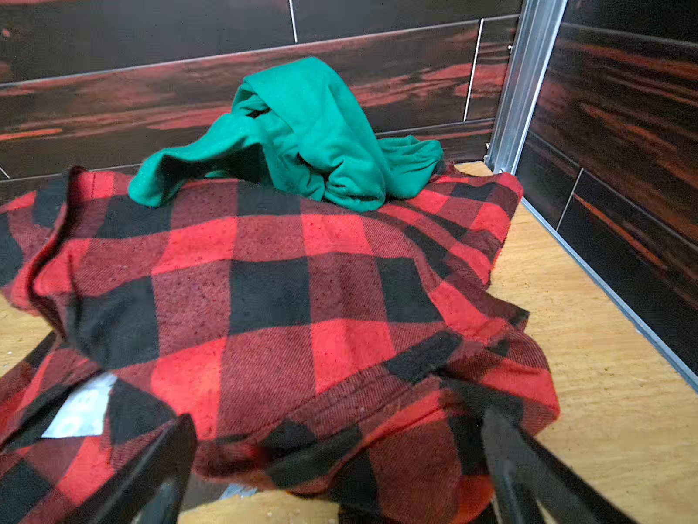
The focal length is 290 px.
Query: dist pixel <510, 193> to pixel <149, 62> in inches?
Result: 17.1 inches
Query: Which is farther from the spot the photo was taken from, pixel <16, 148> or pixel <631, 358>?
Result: Pixel <16, 148>
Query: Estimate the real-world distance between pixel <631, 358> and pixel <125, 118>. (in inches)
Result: 22.0 inches
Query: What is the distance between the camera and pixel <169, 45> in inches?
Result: 12.8 inches
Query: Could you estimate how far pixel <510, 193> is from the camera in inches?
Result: 12.4 inches
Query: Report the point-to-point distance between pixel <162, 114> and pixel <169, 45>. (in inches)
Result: 3.1 inches
